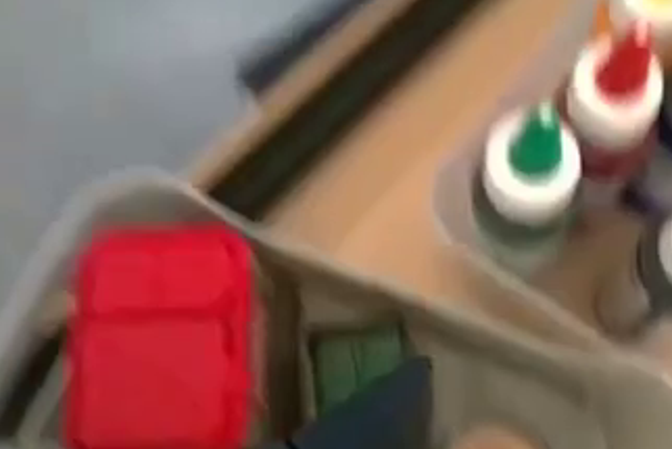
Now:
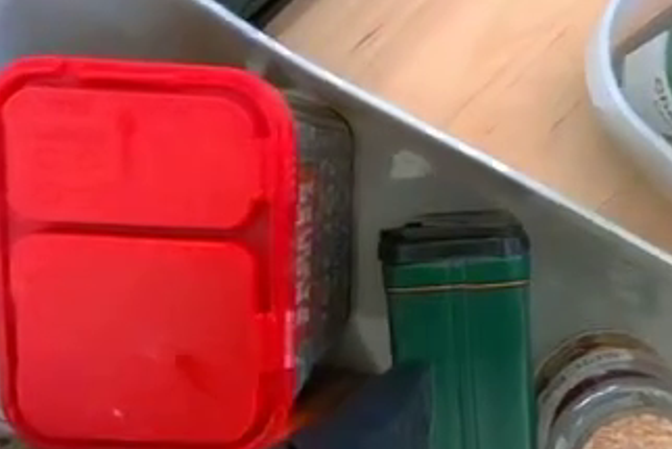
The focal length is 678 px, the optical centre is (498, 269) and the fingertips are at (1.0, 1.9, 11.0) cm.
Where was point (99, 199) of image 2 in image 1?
[139, 298]
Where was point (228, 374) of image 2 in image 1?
[203, 394]
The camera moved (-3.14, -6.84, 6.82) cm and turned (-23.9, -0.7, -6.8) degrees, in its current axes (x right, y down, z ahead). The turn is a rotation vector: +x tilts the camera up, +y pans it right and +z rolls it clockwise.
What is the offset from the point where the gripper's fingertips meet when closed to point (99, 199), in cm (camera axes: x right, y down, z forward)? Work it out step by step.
Same point in image 1: (139, 298)
Lens distortion: small
Corrected for the turn = (139, 298) rotated by (23.9, 0.7, 6.8) degrees = (136, -44)
Parallax in y = -44 - 199 = -243 px
Pixels from centre = -44 - 269 = -313 px
Depth = (focal length * move down - pixels from centre * move ahead) / parallax = (678 * (-6.84) - (-313) * 6.82) / (-243) = (-4637.52 - (-2134.66)) / (-243) = -2502.86 / (-243) = 10.3 cm
Right of the camera = (x - centre x) * depth / focal length = (99 - 498) * 10.3 / 678 = -6.1 cm
Down from the camera = (y - centre y) * depth / focal length = (199 - 269) * 10.3 / 678 = -1.1 cm
From the fingertips = (right, down, depth) - fingertips = (-6.1, -1.1, 10.3) - (1.0, 1.9, 11.0) = (-7.1, -3.0, -0.7) cm
If I closed now, would that point be between the fingertips? no
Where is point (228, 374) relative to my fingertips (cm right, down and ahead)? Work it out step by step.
Same point in image 1: (203, 394)
Lens distortion: small
Corrected for the turn = (203, 394) rotated by (23.9, 0.7, 6.8) degrees = (211, 71)
Parallax in y = 71 - 374 = -303 px
Pixels from centre = 71 - 269 = -198 px
Depth = (focal length * move down - pixels from centre * move ahead) / parallax = (678 * (-6.84) - (-198) * 6.82) / (-303) = (-4637.52 - (-1350.36)) / (-303) = -3287.16 / (-303) = 10.8 cm
Right of the camera = (x - centre x) * depth / focal length = (228 - 498) * 10.8 / 678 = -4.3 cm
Down from the camera = (y - centre y) * depth / focal length = (374 - 269) * 10.8 / 678 = 1.7 cm
From the fingertips = (right, down, depth) - fingertips = (-4.3, 1.7, 10.8) - (1.0, 1.9, 11.0) = (-5.3, -0.2, -0.2) cm
If I closed now, would that point be between the fingertips? no
